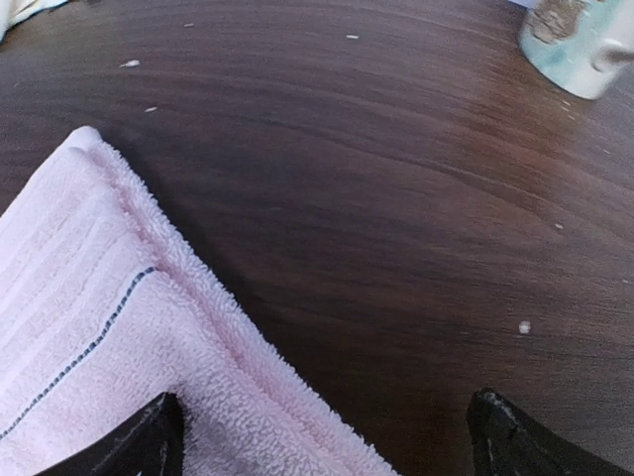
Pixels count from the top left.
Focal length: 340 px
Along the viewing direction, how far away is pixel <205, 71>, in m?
0.16 meters.
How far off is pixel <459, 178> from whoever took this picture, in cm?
14 centimeters.
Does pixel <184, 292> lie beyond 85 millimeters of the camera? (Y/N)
Y.
